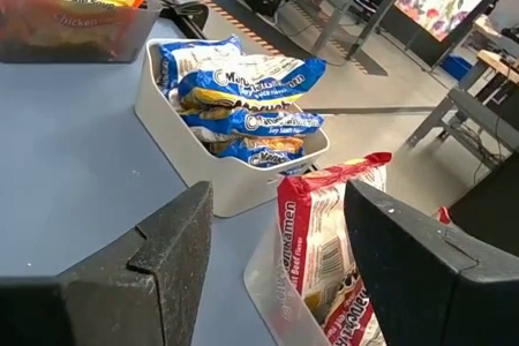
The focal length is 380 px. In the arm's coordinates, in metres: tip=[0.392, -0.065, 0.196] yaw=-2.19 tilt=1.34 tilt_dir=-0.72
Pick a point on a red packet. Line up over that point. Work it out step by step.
Red packet: at (318, 254)
Spot straight below the gripper: below the image
Error right in the image ≈ 0.096 m
Error up in the image ≈ 0.099 m
Image right, in the arm's axes = (cos(yaw), sin(yaw)) = (cos(-2.19), sin(-2.19)) = (-0.580, -0.814)
Image up, in the arm's axes = (-sin(yaw), cos(yaw)) = (0.814, -0.580)
Move = error right × image right + error up × image up = 0.096 × (-0.580, -0.814) + 0.099 × (0.814, -0.580) = (0.025, -0.136) m
Target = tip + move = (0.392, -0.065) + (0.025, -0.136) = (0.417, -0.201) m
Distance to move = √(0.025² + (-0.136)²) = 0.138 m
Lined up before moving (within 0.02 m)? 0.138 ≥ 0.02, so no
